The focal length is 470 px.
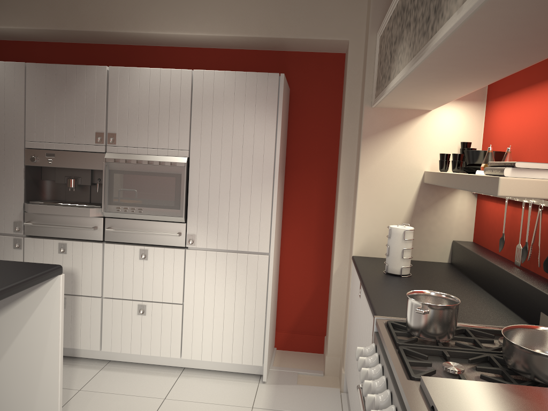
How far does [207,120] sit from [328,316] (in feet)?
6.12

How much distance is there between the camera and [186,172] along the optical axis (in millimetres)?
3425

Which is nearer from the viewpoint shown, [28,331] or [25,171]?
[28,331]

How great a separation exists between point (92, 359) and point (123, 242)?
1.04m

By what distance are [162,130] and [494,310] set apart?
2423 mm

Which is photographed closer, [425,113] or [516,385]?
[516,385]

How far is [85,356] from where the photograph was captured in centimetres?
375

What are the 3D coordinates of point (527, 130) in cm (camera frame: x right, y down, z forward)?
(138, -39, 257)

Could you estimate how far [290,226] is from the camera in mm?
4148

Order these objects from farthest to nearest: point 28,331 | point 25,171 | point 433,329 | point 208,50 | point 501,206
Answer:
point 208,50, point 25,171, point 501,206, point 28,331, point 433,329

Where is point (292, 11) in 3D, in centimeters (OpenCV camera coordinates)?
(14, -144, 357)

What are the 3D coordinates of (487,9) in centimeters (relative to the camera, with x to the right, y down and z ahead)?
(54, -48, 119)

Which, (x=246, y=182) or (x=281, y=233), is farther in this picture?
(x=281, y=233)

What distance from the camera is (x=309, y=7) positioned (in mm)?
3559

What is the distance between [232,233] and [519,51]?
2300mm

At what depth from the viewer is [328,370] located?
376 centimetres

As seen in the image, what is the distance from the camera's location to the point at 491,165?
227 centimetres

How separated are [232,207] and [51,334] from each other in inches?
55.9

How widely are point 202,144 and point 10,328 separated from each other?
1656mm

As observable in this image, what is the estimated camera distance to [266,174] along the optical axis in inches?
133

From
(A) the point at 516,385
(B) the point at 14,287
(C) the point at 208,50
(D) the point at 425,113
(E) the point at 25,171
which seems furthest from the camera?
(C) the point at 208,50

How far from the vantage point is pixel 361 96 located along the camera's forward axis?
3530 mm

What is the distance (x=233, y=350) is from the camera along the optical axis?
11.6ft
